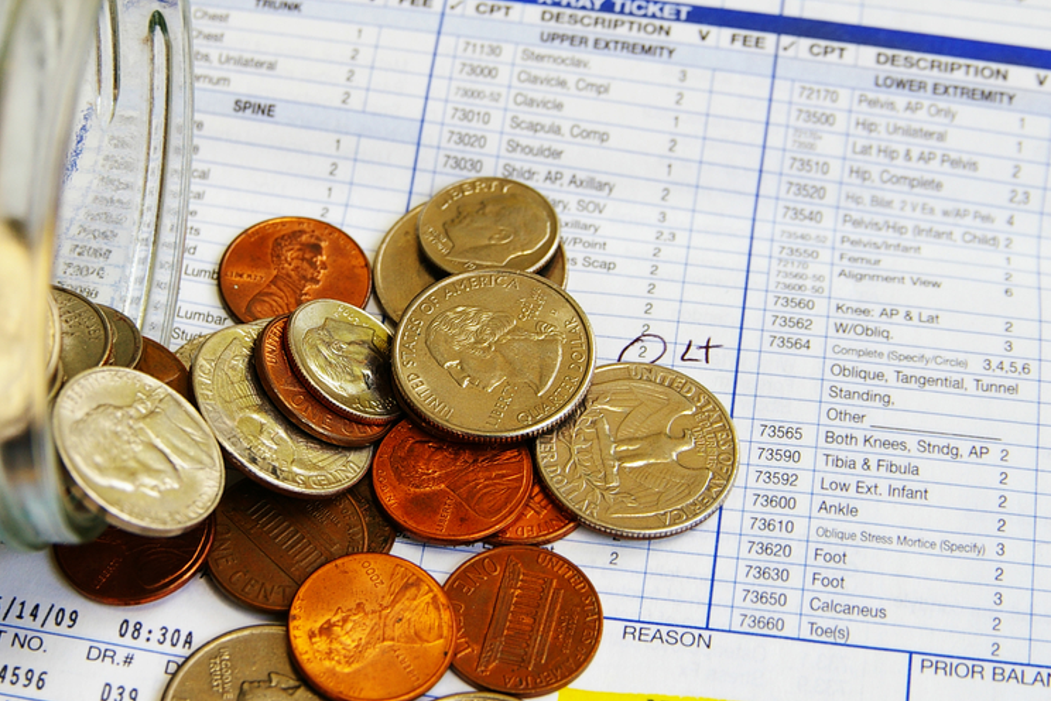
Looking at point (345, 411) and point (499, 168), what sits nearer the lens is point (345, 411).
The image puts the copper penny near (372, 631) at a depth of 18.1 centimeters.
From where the picture was taken, the tarnished coin near (642, 452) is about 19.4 centimeters away.
The z-distance from the camera to point (245, 519) is 18.9 centimeters.
The distance from the camera to point (918, 238) comes out to 21.6 centimeters.
The tarnished coin near (642, 452) and the copper penny near (372, 631) sit about 4.0 centimeters from each other.
